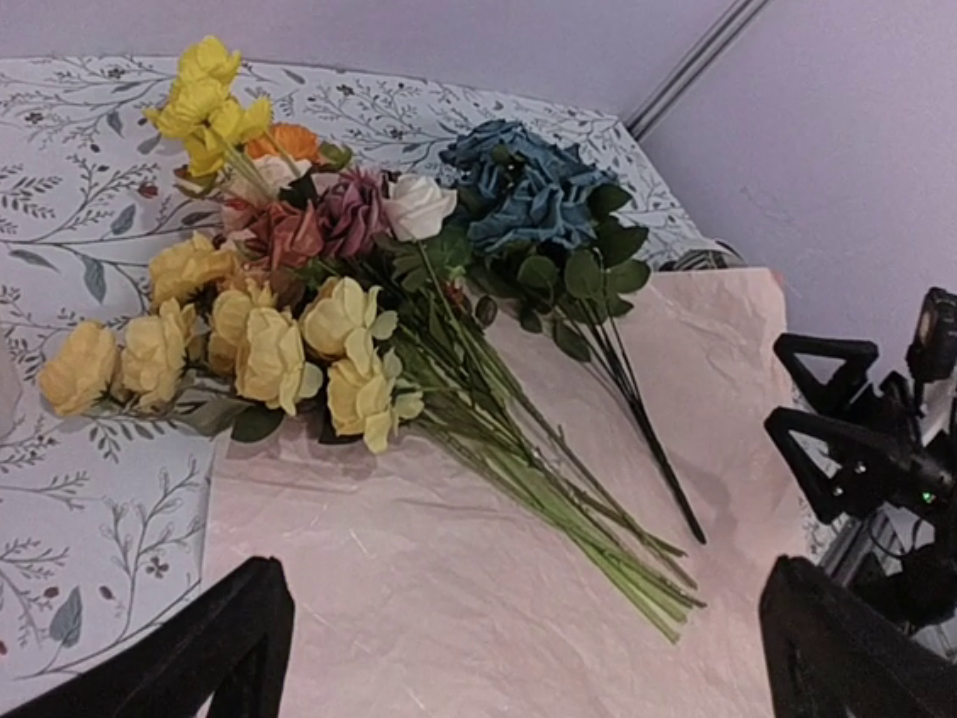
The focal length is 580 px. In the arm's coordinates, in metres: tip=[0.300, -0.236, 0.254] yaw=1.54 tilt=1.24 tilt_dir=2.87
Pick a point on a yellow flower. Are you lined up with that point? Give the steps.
Yellow flower: at (75, 377)
Going straight down, the gripper lands at: (269, 655)
Gap right in the image: about -0.140 m
Gap up in the image: about 0.105 m
Image right, in the arm's axes = (cos(yaw), sin(yaw)) = (cos(1.54), sin(1.54)) = (0.031, 1.000)
Image up, in the arm's axes = (-sin(yaw), cos(yaw)) = (-1.000, 0.031)
Move = gap right * image right + gap up * image up = -0.140 * (0.031, 1.000) + 0.105 * (-1.000, 0.031) = (-0.109, -0.137) m
New position = tip + move = (0.300, -0.236) + (-0.109, -0.137) = (0.191, -0.373) m
Length of the move = sqrt((-0.109)^2 + (-0.137)^2) = 0.175 m
Lined up (within 0.02 m)? 0.175 >= 0.02, so no
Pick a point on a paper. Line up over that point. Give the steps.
Paper: at (445, 606)
Going straight down, the gripper lands at: (269, 655)
Gap right in the image: about 0.101 m
Gap up in the image: about 0.047 m
Image right, in the arm's axes = (cos(yaw), sin(yaw)) = (cos(1.54), sin(1.54)) = (0.031, 1.000)
Image up, in the arm's axes = (-sin(yaw), cos(yaw)) = (-1.000, 0.031)
Move = gap right * image right + gap up * image up = 0.101 * (0.031, 1.000) + 0.047 * (-1.000, 0.031) = (-0.044, 0.102) m
New position = tip + move = (0.300, -0.236) + (-0.044, 0.102) = (0.256, -0.134) m
Length of the move = sqrt((-0.044)^2 + 0.102^2) = 0.111 m
Lined up to begin with (within 0.02 m)? 0.111 >= 0.02, so no
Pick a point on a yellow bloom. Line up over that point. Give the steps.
Yellow bloom: at (192, 263)
Going straight down, the gripper lands at: (269, 655)
Gap right in the image: about -0.104 m
Gap up in the image: about 0.197 m
Image right, in the arm's axes = (cos(yaw), sin(yaw)) = (cos(1.54), sin(1.54)) = (0.031, 1.000)
Image up, in the arm's axes = (-sin(yaw), cos(yaw)) = (-1.000, 0.031)
Move = gap right * image right + gap up * image up = -0.104 * (0.031, 1.000) + 0.197 * (-1.000, 0.031) = (-0.200, -0.098) m
New position = tip + move = (0.300, -0.236) + (-0.200, -0.098) = (0.100, -0.334) m
Length of the move = sqrt((-0.200)^2 + (-0.098)^2) = 0.223 m
Lined up to begin with (within 0.02 m)? 0.223 >= 0.02, so no
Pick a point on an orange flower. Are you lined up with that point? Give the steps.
Orange flower: at (304, 141)
Going straight down, the gripper lands at: (269, 655)
Gap right in the image: about -0.073 m, after correcting for the viewing angle (in raw pixels, the point is right of the landing spot)
Gap up in the image: about 0.359 m
Image right, in the arm's axes = (cos(yaw), sin(yaw)) = (cos(1.54), sin(1.54)) = (0.031, 1.000)
Image up, in the arm's axes = (-sin(yaw), cos(yaw)) = (-1.000, 0.031)
Move = gap right * image right + gap up * image up = -0.073 * (0.031, 1.000) + 0.359 * (-1.000, 0.031) = (-0.361, -0.062) m
New position = tip + move = (0.300, -0.236) + (-0.361, -0.062) = (-0.061, -0.298) m
Length of the move = sqrt((-0.361)^2 + (-0.062)^2) = 0.366 m
Lined up (within 0.02 m)? 0.366 >= 0.02, so no
